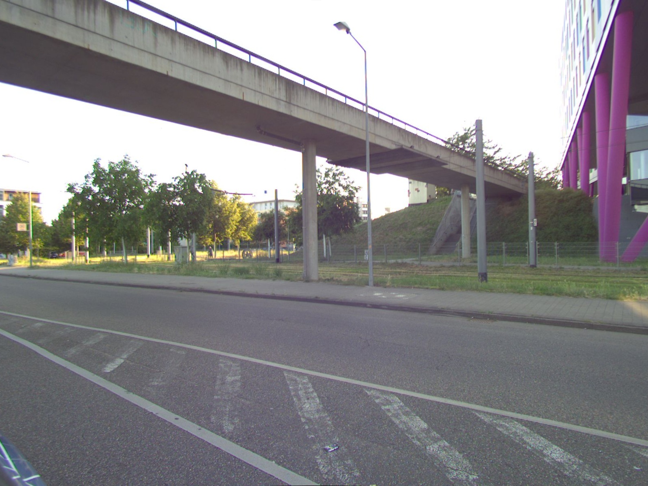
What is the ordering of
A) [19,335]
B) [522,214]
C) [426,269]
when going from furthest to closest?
[522,214] → [426,269] → [19,335]

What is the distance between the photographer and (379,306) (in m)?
10.5

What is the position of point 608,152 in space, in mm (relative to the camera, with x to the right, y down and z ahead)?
(17886, -5535, 25661)

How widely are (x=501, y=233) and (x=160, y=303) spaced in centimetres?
3087

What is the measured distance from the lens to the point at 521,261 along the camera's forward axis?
25157 mm

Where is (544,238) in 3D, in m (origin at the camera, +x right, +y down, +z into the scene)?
(17.34, -0.37, 32.00)

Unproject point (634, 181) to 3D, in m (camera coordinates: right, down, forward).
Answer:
(23.56, -4.56, 30.99)

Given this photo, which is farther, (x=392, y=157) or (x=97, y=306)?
(x=392, y=157)

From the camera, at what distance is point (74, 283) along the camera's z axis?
63.6 ft

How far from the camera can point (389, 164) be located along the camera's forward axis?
2286cm

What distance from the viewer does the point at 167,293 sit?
47.3 ft

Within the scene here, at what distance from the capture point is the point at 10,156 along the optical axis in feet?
101

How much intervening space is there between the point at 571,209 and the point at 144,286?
3272 centimetres

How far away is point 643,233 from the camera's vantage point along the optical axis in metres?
24.5

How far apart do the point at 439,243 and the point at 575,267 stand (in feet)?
62.4

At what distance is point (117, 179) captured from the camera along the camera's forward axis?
2803 centimetres

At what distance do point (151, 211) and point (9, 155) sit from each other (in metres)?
17.1

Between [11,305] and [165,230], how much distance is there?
13543mm

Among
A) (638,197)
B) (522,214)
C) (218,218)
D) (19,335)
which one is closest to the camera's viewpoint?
(19,335)

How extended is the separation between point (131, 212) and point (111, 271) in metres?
4.02

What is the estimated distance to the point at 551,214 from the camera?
33.6m

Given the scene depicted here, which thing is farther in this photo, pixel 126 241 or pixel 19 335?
pixel 126 241

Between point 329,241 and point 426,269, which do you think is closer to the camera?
point 426,269
